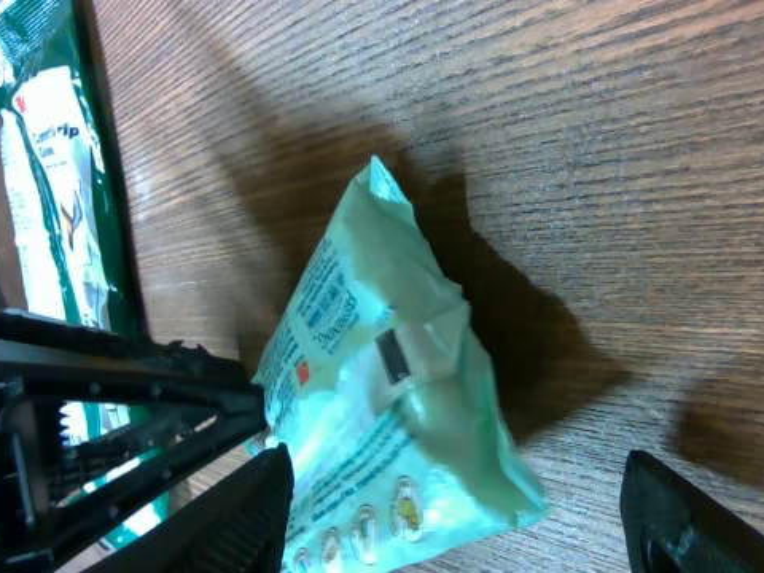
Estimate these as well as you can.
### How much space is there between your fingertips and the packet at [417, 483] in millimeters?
8 mm, roughly.

